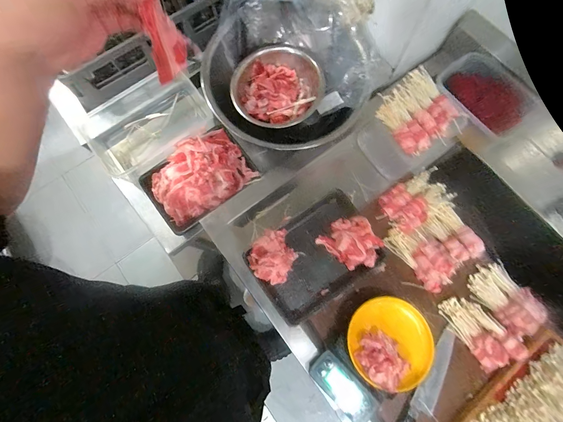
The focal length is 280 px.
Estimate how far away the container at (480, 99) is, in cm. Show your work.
Edges: (454, 61), (520, 123)
True size ≈ 19.7 cm
Apparent size = √((520 - 454)² + (123 - 61)²) = 91 px
Distance from the camera = focal length × true size / apparent size = 280 × 19.7 / 91 = 60.6 cm
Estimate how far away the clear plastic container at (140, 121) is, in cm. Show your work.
Edges: (99, 158), (196, 88)
True size ≈ 27.2 cm
Apparent size = √((196 - 99)² + (158 - 88)²) = 120 px
Distance from the camera = focal length × true size / apparent size = 280 × 27.2 / 120 = 63.5 cm
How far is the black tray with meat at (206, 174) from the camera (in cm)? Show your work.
Edges: (155, 207), (238, 145)
True size ≈ 22.3 cm
Apparent size = √((238 - 155)² + (207 - 145)²) = 104 px
Distance from the camera = focal length × true size / apparent size = 280 × 22.3 / 104 = 60.0 cm
